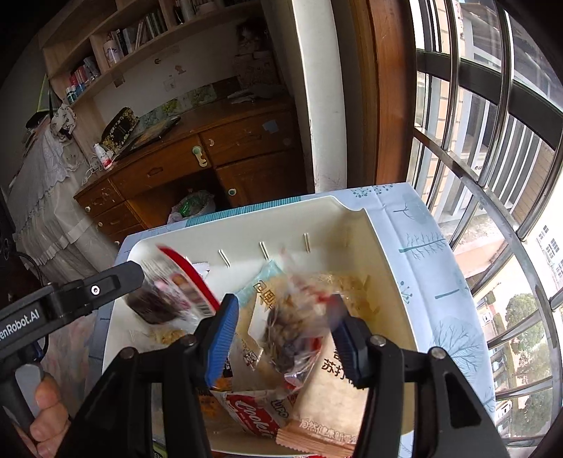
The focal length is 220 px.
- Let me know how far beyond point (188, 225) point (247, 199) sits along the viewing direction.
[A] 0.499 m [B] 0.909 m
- [A]
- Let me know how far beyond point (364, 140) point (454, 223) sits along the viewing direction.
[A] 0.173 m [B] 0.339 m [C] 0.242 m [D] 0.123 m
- [B]
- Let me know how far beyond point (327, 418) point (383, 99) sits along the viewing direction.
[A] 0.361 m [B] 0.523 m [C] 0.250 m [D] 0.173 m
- [C]
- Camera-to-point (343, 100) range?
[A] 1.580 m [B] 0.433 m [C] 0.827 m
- [B]
